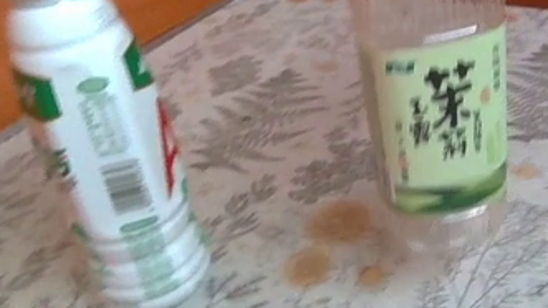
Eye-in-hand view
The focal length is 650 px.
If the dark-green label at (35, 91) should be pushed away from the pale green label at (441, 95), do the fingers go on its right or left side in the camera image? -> right
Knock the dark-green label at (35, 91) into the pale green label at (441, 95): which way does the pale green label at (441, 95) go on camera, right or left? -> right
